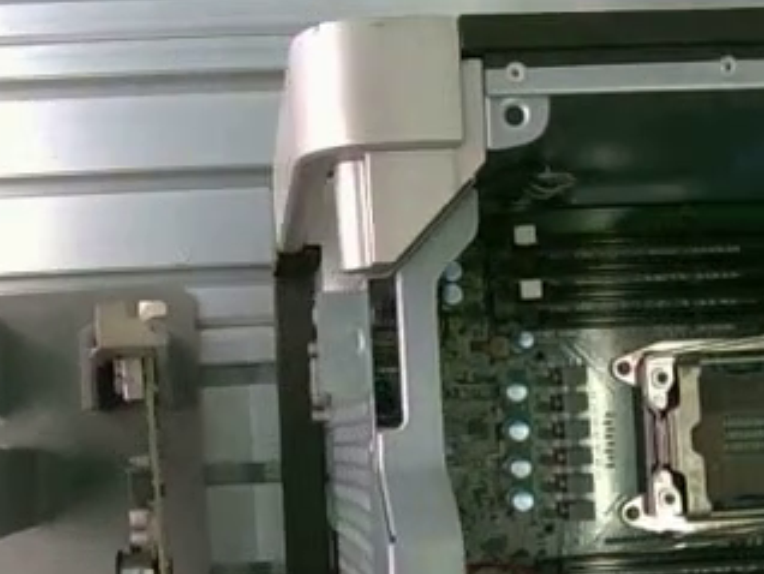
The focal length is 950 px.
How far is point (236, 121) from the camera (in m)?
0.385
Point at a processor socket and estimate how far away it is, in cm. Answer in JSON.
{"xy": [745, 416], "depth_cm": 36.4}
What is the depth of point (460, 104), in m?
0.215
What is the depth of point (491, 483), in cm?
36.4
